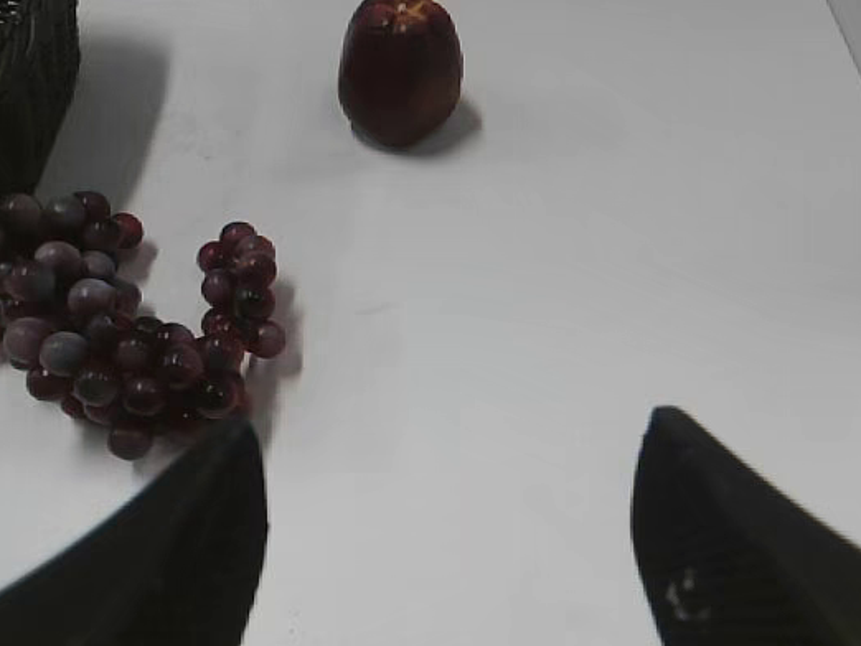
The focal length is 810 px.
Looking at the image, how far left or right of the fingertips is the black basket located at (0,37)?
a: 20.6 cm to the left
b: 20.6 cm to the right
a
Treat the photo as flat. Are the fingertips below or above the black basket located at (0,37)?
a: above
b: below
b
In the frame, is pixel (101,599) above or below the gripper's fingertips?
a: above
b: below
b
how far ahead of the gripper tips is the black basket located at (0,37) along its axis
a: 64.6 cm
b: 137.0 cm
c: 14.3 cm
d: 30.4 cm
d
